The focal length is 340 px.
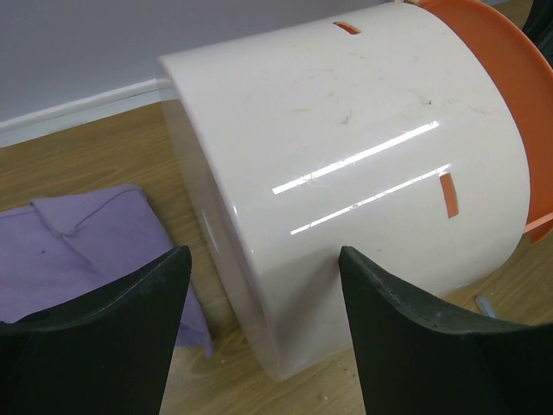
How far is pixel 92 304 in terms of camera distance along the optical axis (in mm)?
83

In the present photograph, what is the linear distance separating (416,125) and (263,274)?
0.347 feet

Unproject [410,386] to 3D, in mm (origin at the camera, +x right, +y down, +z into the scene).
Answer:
(29, 39, 74)

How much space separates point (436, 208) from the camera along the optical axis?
17.1 centimetres

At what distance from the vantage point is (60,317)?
2.90 inches

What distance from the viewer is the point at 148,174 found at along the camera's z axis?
1.308 feet

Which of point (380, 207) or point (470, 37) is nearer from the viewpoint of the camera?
point (380, 207)

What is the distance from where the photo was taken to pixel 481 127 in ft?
0.58

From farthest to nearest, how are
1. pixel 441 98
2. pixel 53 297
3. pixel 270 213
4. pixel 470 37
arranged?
pixel 53 297
pixel 470 37
pixel 441 98
pixel 270 213

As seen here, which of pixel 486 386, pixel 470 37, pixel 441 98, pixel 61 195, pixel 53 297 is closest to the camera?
pixel 486 386

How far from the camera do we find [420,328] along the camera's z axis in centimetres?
6.8

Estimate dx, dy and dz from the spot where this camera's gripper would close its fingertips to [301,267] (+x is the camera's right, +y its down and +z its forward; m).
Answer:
(0.017, 0.006, 0.001)

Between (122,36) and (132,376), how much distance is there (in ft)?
1.30

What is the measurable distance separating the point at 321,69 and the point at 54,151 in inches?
13.95

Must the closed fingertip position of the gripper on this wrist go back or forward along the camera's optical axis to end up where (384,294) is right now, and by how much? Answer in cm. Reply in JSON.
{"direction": "back", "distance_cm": 5.7}

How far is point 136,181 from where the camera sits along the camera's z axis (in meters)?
0.39

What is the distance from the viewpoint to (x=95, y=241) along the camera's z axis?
0.33 m

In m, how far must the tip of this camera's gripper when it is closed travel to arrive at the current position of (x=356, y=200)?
0.05

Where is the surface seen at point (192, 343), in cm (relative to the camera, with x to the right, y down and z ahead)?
(-8.8, 13.4, 34.2)

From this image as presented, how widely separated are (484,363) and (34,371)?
7.2cm

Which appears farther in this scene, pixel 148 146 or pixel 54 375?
pixel 148 146

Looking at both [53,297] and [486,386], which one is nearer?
[486,386]

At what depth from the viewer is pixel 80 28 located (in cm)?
34.5

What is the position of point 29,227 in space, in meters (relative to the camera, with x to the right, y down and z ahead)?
(-0.240, 0.015, 0.322)

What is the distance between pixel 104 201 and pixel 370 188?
28.3 cm

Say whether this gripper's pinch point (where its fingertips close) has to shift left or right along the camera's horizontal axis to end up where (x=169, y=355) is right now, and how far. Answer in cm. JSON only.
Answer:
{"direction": "left", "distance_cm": 3.3}

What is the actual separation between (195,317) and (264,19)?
38.7 cm
